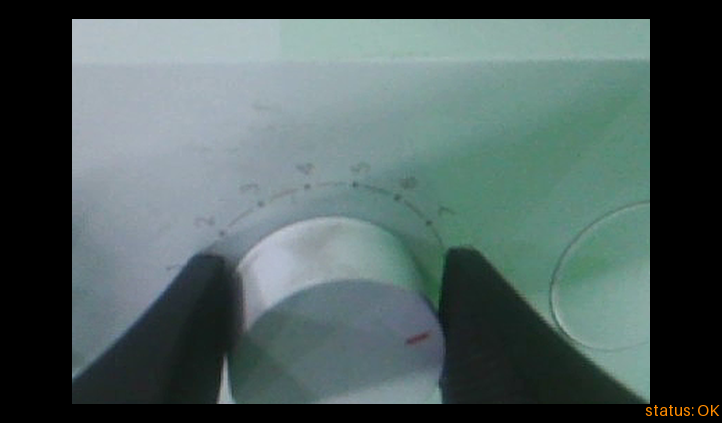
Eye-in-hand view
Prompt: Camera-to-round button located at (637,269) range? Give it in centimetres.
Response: 13.0 cm

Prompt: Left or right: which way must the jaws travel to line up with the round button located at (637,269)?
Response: Right

